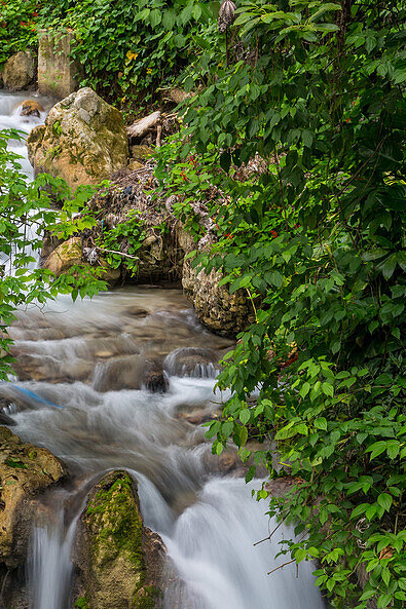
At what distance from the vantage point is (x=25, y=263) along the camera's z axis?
5.16 metres

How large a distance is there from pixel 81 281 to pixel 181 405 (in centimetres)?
193

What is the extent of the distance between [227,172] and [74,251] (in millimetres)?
5098

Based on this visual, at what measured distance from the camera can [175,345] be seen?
7617 millimetres

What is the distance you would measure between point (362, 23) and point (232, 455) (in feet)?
10.8

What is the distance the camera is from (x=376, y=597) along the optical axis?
3858 millimetres

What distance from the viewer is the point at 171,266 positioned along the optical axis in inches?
361

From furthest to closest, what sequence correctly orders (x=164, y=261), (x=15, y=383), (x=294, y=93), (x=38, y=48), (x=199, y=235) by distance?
1. (x=38, y=48)
2. (x=164, y=261)
3. (x=15, y=383)
4. (x=199, y=235)
5. (x=294, y=93)

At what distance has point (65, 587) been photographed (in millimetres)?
5229

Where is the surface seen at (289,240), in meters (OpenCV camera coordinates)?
(0.37, -0.27, 3.86)

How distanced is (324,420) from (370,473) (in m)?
0.43

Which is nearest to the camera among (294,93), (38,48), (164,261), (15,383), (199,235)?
(294,93)

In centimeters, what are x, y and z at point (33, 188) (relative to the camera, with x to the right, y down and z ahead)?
(-97, -66, 512)

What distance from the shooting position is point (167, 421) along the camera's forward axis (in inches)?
259

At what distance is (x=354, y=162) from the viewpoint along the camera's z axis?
3.84 m

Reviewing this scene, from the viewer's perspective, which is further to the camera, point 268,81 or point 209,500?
point 209,500

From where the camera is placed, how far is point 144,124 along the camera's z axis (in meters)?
10.5

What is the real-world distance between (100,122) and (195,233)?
538cm

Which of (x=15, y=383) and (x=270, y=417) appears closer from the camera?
(x=270, y=417)

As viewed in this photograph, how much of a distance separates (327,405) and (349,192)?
90 cm

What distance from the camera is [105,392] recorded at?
691 centimetres

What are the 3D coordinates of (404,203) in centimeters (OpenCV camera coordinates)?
(82, -41, 369)

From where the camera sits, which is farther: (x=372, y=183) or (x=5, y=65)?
(x=5, y=65)
